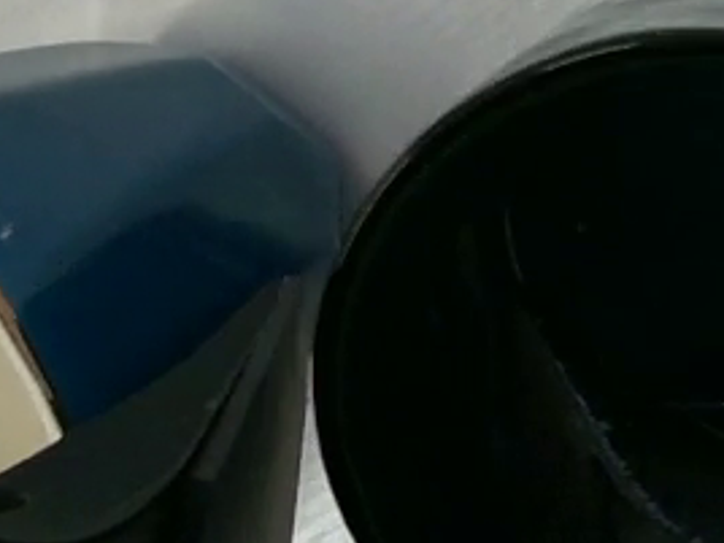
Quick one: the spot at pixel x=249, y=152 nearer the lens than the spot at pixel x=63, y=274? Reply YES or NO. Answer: NO
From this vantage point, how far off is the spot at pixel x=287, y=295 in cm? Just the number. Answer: 13.7
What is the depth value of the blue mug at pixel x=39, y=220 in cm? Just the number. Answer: 12.5
